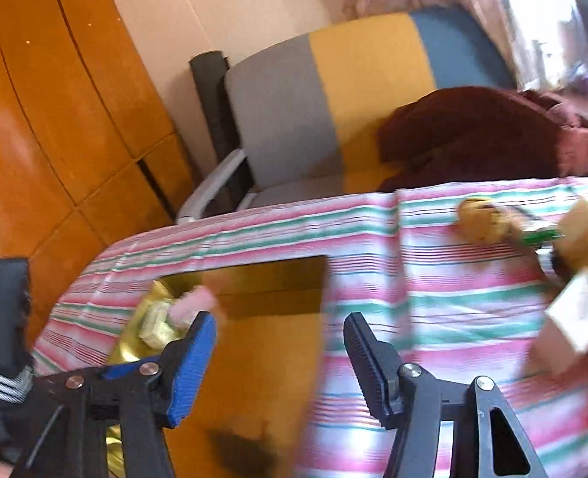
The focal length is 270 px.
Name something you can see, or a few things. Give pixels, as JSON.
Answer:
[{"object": "white box", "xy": [583, 311]}, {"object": "green stick", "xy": [540, 238]}]

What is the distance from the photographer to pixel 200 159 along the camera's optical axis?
140.2 centimetres

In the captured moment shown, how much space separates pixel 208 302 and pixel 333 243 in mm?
187

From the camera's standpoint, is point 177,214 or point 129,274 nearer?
point 129,274

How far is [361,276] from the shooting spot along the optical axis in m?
0.303

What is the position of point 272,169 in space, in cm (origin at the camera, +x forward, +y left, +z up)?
(101.9, 8.0, 27.1)

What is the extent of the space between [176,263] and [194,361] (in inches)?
17.05

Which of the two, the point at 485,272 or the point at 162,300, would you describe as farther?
the point at 162,300

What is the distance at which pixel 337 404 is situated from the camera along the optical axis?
0.643ft

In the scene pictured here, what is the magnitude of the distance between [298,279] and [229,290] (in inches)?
4.08

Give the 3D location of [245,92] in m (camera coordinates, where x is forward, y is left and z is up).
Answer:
(0.907, 0.180, 0.566)

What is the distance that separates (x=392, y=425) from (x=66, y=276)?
3.376ft

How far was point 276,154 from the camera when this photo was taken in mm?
981

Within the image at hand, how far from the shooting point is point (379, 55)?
0.693 metres

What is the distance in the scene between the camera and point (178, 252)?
50.8 cm

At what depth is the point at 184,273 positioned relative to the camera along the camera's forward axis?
0.351 m

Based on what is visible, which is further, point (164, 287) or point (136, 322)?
point (164, 287)

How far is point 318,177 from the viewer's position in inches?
38.37
